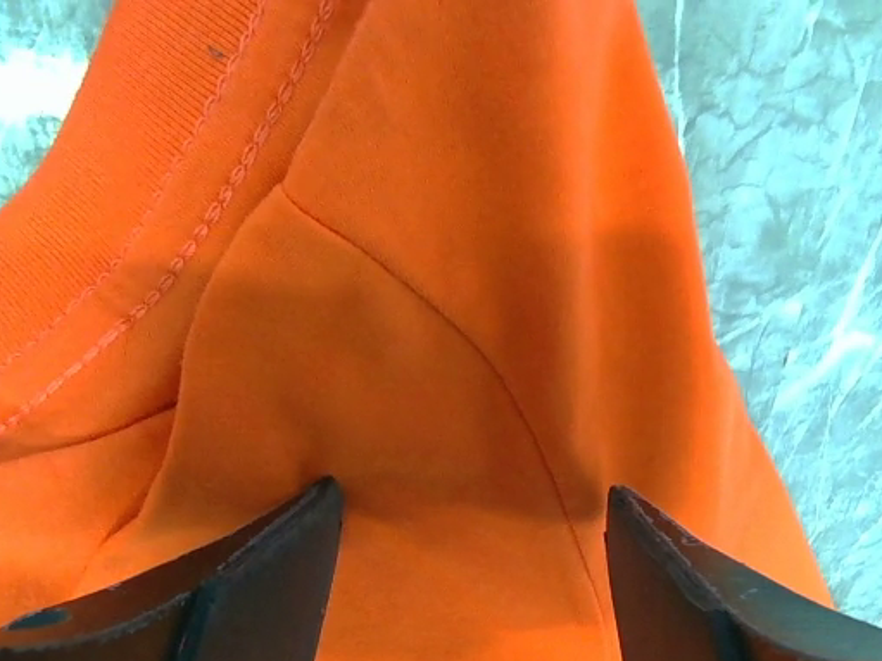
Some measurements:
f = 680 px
Q1. Does aligning the hand with the orange cloth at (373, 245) involve moving right?
A1. no

Q2. Ignoring left-right and up-down, how far ahead of the fingers along the gripper's axis is the orange cloth in meters? No need to be exact. Digits only.
A2. 0.02

